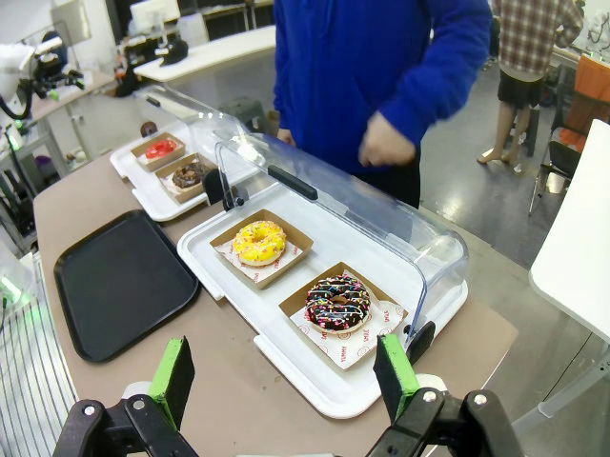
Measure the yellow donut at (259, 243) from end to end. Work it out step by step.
True span ≈ 8.9 cm
Opposite edges: (233, 243), (284, 243)
Span in pixels = 284 - 233 = 51 px
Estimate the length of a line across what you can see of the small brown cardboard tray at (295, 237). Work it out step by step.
True span ≈ 12.7 cm
Opposite edges: (236, 270), (285, 221)
Span in pixels = sqrt((285 - 236)^2 + (270 - 221)^2) = 69 px
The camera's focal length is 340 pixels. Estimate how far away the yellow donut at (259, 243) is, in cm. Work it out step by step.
Distance from the camera = focal length * true span / span in pixels = 340 * 8.9 / 51 = 59.3 cm
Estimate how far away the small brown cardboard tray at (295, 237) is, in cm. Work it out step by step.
Distance from the camera = focal length * true span / span in pixels = 340 * 12.7 / 69 = 62.6 cm
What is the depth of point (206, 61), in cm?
172.1
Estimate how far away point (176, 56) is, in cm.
182.6
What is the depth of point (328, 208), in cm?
41.1
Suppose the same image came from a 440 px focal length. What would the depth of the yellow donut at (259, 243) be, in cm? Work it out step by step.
Distance from the camera = focal length * true span / span in pixels = 440 * 8.9 / 51 = 76.8 cm
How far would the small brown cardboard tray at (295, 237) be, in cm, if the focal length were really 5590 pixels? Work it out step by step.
Distance from the camera = focal length * true span / span in pixels = 5590 * 12.7 / 69 = 1028.9 cm
